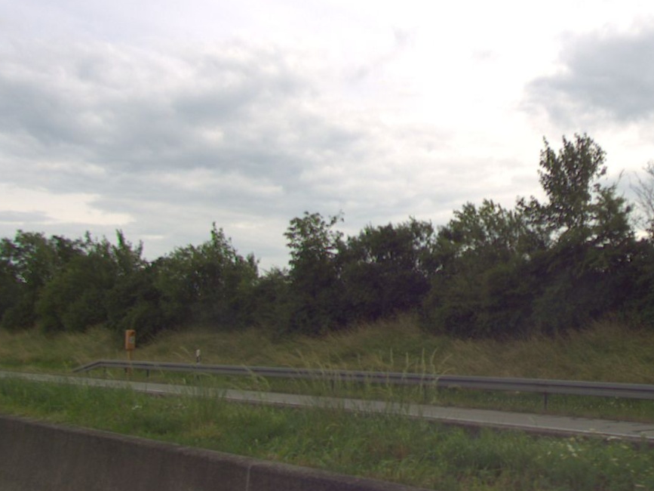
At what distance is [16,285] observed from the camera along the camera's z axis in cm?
6721

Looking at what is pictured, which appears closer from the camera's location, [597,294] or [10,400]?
[10,400]

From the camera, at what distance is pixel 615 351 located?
21.9m

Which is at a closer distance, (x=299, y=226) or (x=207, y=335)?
(x=299, y=226)

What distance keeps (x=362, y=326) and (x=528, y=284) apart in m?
9.23

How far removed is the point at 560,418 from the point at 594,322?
347 inches

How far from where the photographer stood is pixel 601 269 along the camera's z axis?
927 inches

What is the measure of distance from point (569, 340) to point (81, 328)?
122 feet

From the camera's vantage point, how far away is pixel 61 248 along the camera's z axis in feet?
228

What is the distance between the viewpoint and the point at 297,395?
23.8 meters

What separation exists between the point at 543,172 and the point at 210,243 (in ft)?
64.0

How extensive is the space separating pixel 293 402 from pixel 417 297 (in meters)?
11.2

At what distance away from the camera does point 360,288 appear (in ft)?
105

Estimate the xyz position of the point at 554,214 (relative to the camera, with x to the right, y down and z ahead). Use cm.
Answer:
(837, -114, 2699)

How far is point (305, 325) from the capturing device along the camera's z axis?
3351 centimetres

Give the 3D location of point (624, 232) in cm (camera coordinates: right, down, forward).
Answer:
(999, -49, 2435)

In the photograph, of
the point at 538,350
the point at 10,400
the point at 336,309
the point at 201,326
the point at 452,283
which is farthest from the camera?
the point at 201,326

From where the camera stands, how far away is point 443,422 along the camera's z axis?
1530 centimetres

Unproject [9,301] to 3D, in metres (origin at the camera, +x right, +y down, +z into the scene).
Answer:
(-24.46, 4.41, 62.90)

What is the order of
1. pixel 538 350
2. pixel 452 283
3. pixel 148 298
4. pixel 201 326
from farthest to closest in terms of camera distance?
pixel 148 298 > pixel 201 326 > pixel 452 283 > pixel 538 350

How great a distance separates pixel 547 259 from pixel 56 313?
40120 mm

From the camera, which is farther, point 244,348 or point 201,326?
point 201,326

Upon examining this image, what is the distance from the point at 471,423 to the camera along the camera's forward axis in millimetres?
15010
